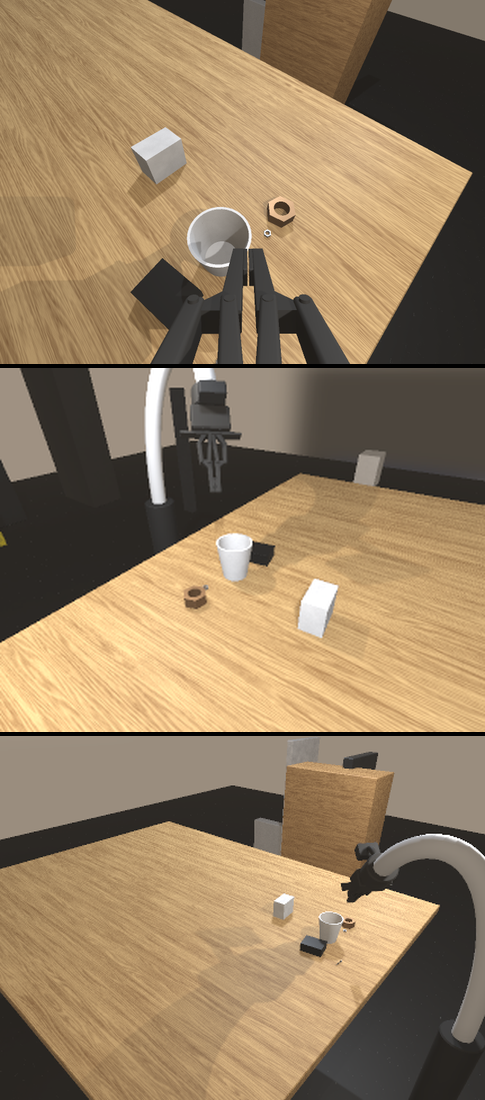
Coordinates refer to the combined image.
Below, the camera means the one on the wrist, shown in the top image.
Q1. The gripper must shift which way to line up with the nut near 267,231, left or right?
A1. Right

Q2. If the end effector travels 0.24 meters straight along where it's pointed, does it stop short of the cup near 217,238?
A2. No

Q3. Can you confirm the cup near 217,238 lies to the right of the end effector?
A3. No

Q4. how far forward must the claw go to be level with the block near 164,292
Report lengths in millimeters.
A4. 98 millimeters

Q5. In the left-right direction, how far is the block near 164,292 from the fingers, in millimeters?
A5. Left 95 millimeters

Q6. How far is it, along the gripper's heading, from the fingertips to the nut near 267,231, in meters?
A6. 0.181 meters

